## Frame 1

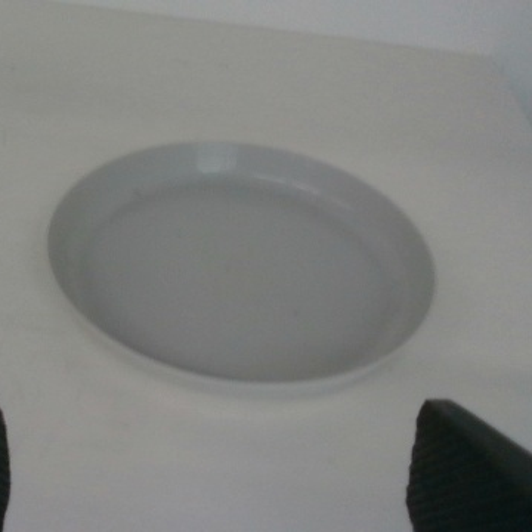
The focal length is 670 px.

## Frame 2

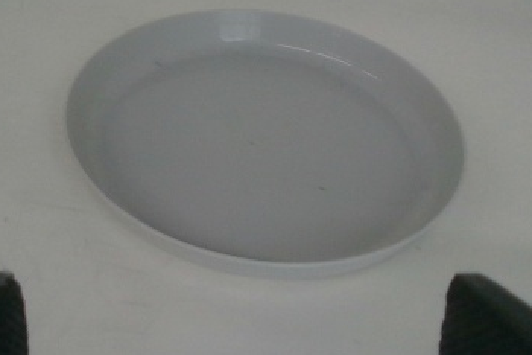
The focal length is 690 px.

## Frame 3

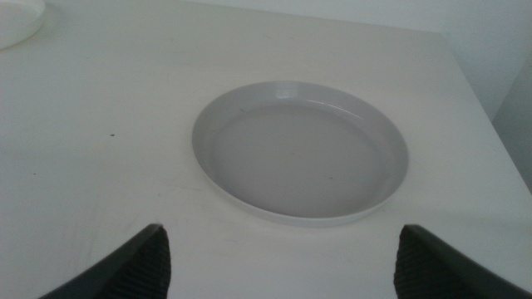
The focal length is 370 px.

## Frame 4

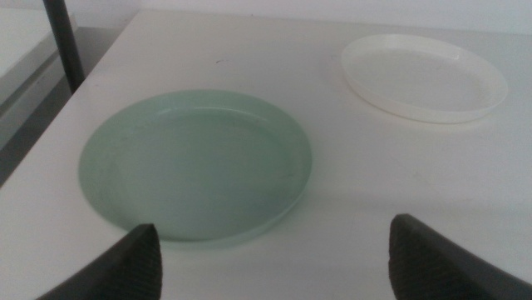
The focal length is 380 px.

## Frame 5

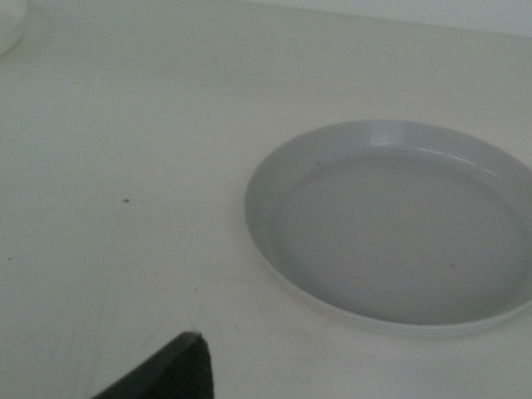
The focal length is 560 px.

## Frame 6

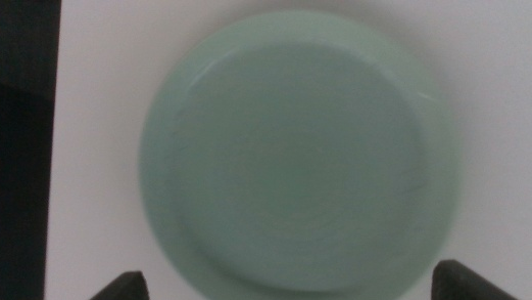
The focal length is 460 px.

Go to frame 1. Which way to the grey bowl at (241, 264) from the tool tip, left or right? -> Right.
